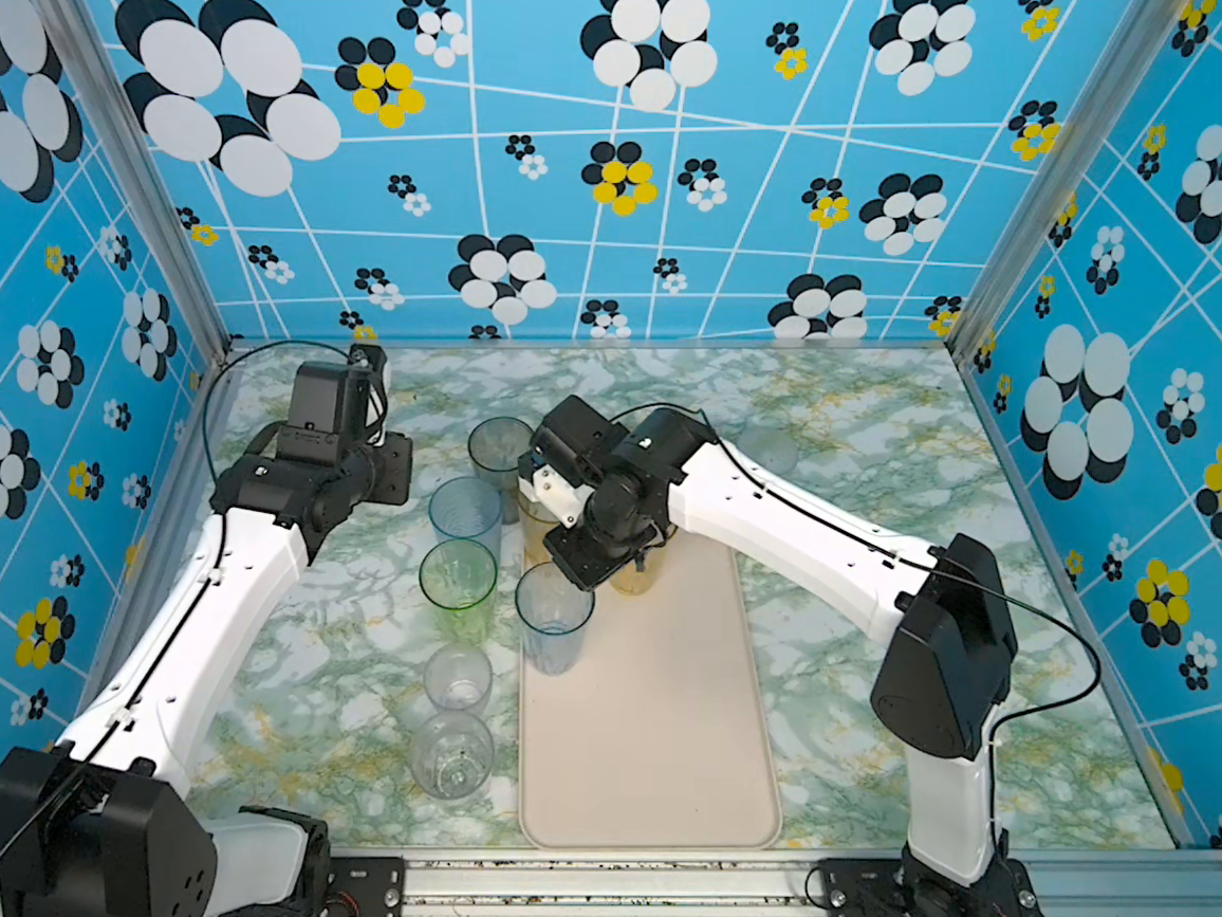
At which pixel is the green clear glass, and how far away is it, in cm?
(456, 572), 89.2 cm
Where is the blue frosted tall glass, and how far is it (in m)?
(464, 507), 0.944 m
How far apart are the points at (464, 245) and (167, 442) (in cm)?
51.9
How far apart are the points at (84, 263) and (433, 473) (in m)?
0.50
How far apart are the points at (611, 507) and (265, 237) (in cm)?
74.2
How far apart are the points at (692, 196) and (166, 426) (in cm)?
82.6
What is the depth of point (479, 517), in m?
0.97
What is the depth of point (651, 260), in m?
1.16
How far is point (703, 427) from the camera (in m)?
0.61
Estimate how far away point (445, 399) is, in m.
1.16
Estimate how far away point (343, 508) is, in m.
0.60
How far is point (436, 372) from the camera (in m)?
1.20
